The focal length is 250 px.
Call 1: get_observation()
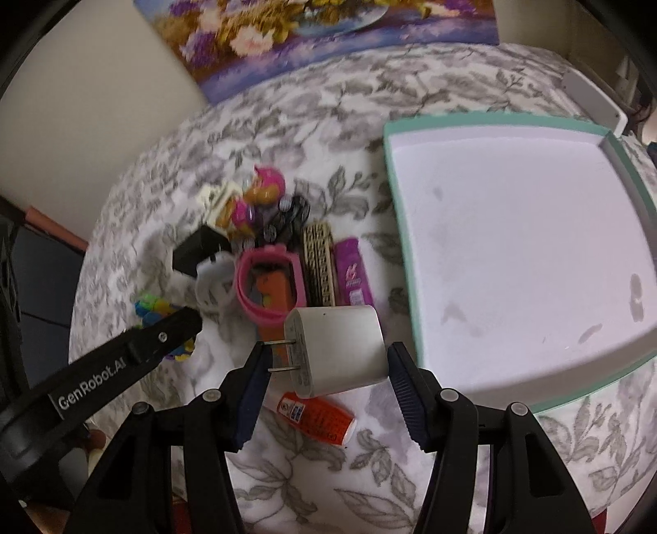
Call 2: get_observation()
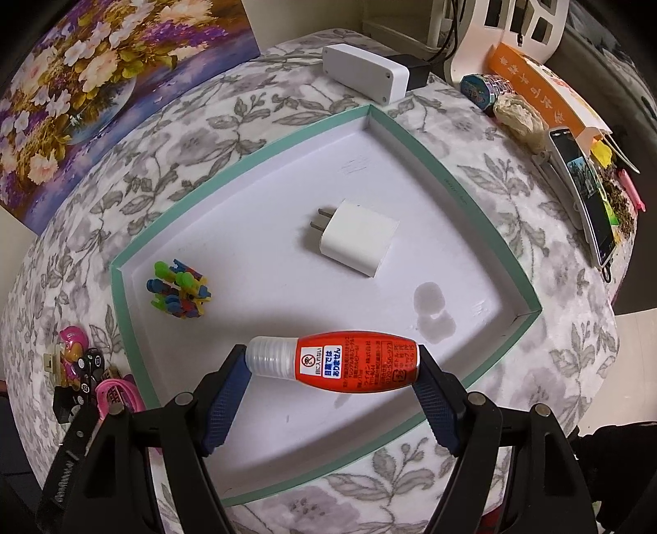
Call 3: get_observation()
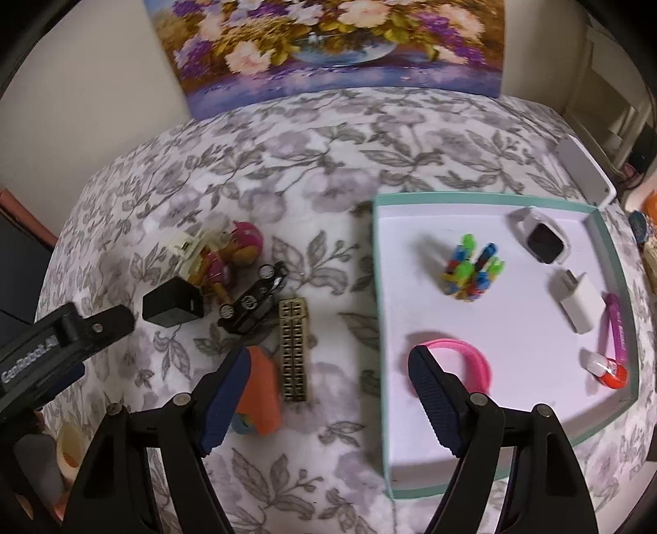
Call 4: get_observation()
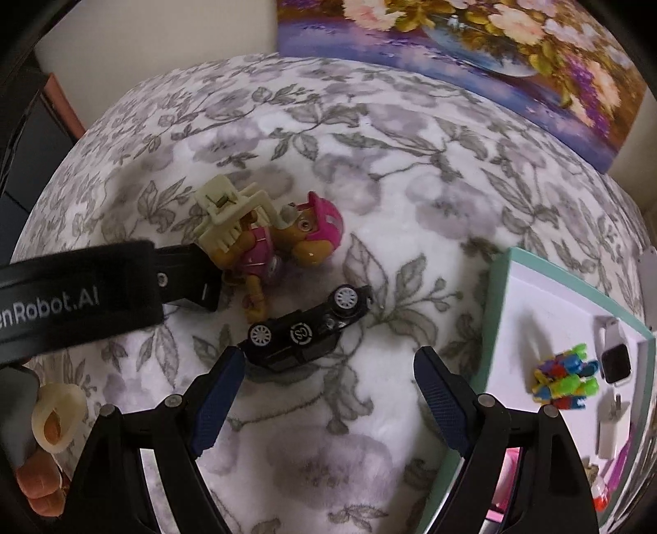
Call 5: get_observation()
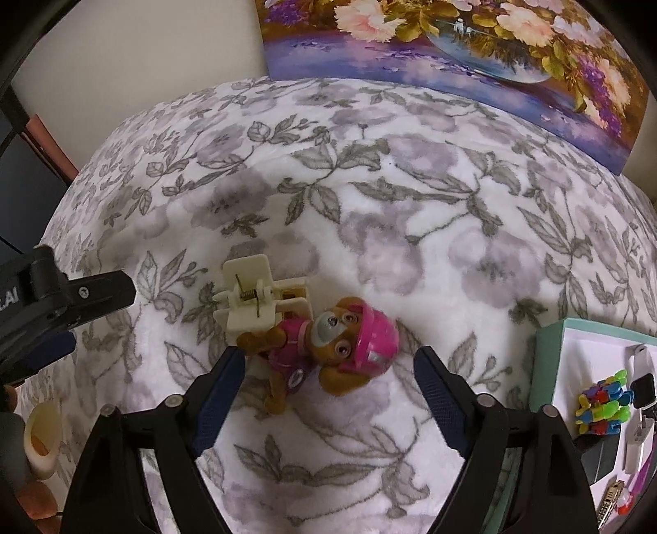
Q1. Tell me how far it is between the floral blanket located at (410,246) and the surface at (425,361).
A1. 8.2 cm

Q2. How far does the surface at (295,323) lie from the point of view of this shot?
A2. 11.6 cm

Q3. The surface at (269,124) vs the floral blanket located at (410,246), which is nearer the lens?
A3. the floral blanket located at (410,246)

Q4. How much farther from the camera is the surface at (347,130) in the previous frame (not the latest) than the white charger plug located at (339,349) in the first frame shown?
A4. 9.2 cm

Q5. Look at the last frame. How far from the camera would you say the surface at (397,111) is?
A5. 21.6 cm

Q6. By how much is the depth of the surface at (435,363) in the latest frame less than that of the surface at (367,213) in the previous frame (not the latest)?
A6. 7.5 cm

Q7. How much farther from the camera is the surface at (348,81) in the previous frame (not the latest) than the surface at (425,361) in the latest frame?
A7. 14.1 cm

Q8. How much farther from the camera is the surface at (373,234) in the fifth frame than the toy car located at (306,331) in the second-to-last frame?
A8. 4.7 cm

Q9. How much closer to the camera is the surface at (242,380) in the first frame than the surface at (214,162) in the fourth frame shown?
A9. 11.6 cm

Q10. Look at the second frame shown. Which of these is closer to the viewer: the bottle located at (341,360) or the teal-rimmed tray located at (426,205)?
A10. the bottle

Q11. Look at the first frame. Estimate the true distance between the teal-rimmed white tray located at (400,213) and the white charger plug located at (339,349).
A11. 9.9 cm

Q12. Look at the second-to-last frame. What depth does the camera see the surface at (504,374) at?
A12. 12.4 cm

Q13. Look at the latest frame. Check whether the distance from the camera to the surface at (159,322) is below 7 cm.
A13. no

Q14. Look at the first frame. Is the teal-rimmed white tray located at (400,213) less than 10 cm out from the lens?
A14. no

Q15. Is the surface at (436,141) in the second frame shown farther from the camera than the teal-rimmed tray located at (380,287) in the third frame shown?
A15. yes

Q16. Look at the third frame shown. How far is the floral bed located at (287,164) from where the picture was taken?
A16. 27.2 cm

